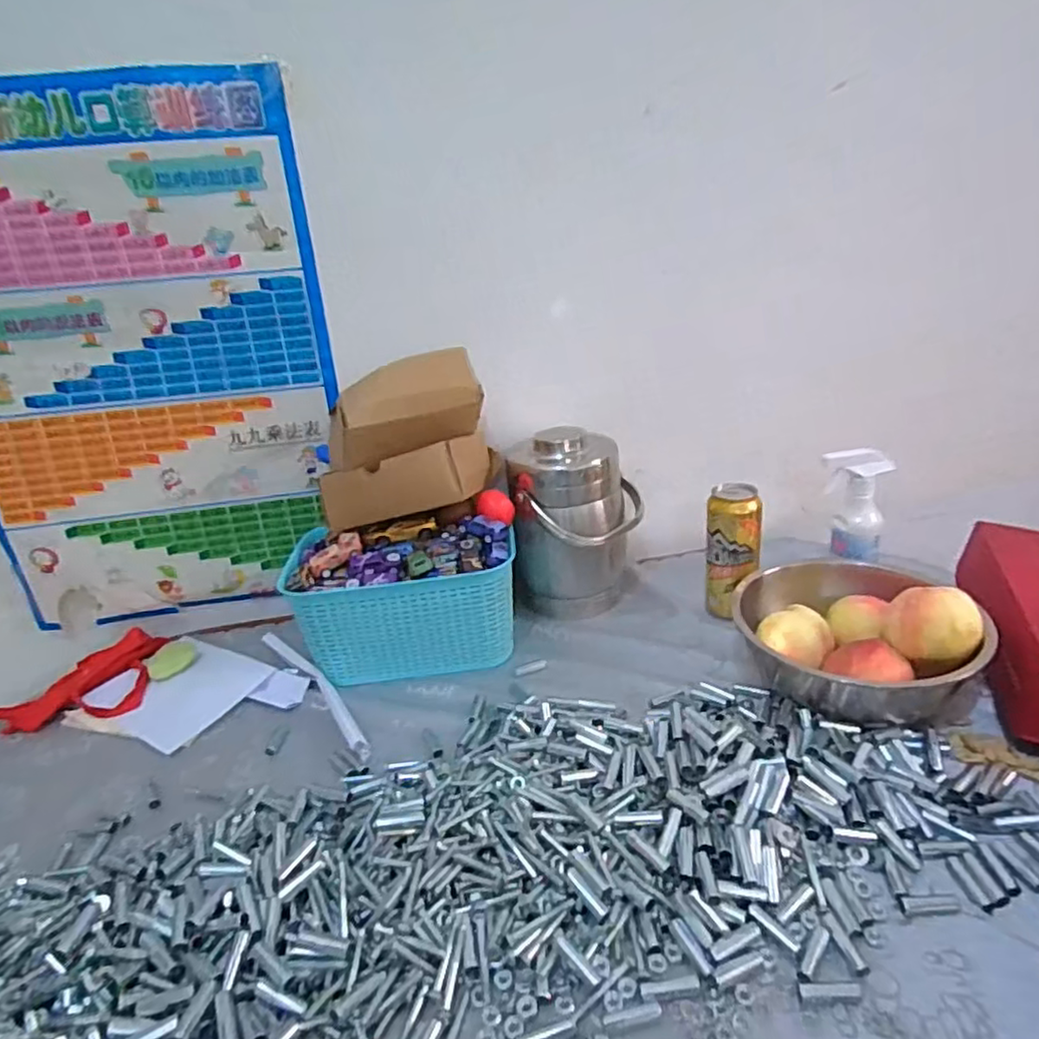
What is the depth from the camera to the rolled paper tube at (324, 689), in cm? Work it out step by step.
Opposite edges: (269, 632), (369, 756)
Real span parallel to the image plane: about 19.2 cm
Span in pixels = sqrt((369 - 269)^2 + (756 - 632)^2) = 159 px
Focal length: about 660 px
Depth = focal length * real span / span in pixels = 660 * 19.2 / 159 = 79.7 cm
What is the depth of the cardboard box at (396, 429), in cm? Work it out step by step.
Opposite edges: (319, 486), (489, 448)
Real span parallel to the image plane: about 21.1 cm
Span in pixels = sqrt((489 - 319)^2 + (486 - 448)^2) = 174 px
Depth = focal length * real span / span in pixels = 660 * 21.1 / 174 = 80.0 cm
